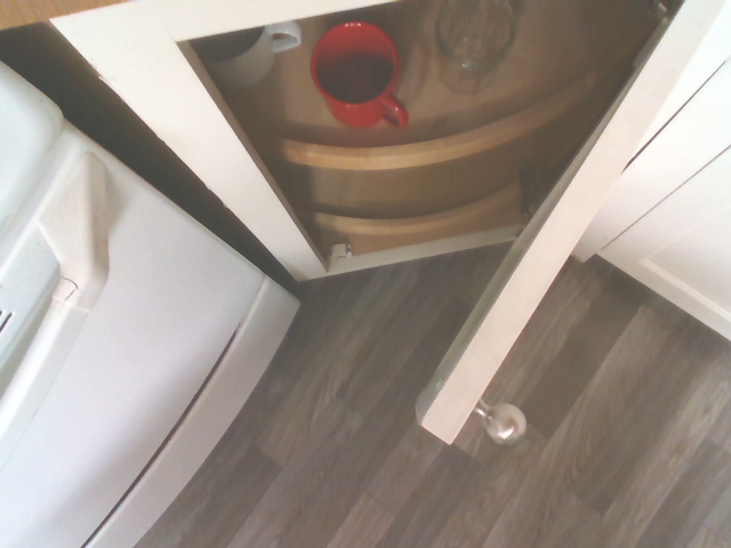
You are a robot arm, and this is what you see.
From this vantage point, how far off is the point at (237, 445)?
A. 21 inches
B. 45 inches
C. 10 inches
B. 45 inches
From this vantage point, how far off is the red mug at pixel (355, 71)?
A. 14 inches
B. 6 inches
C. 3 inches
D. 30 inches
D. 30 inches
From this vantage point, how far off is the point at (594, 367)?
A. 21 inches
B. 96 inches
C. 207 inches
D. 45 inches
D. 45 inches
From this vantage point, how far off is the point at (175, 336)?
A. 20 inches
B. 14 inches
C. 28 inches
D. 40 inches
C. 28 inches
From this vantage point, how far off is the point at (401, 200)?
A. 42 inches
B. 22 inches
C. 6 inches
D. 12 inches
A. 42 inches
From this vantage point, how far off is the point at (589, 477)?
A. 44 inches
B. 78 inches
A. 44 inches
